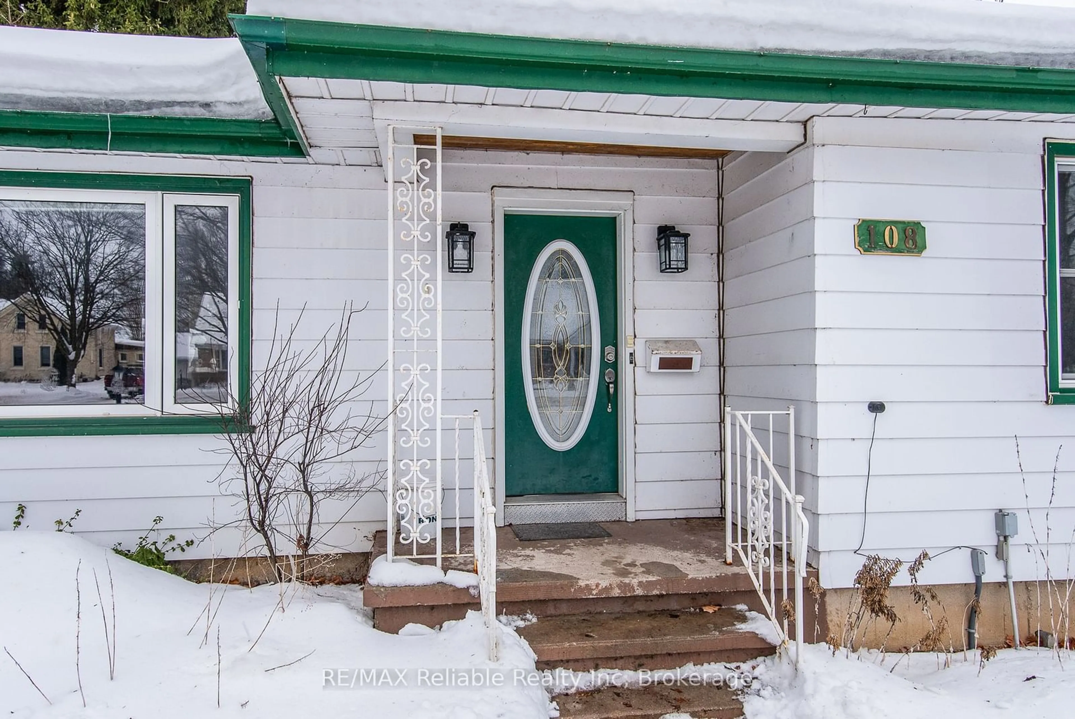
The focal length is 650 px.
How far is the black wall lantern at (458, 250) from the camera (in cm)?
418.4
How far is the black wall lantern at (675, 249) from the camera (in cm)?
436.3
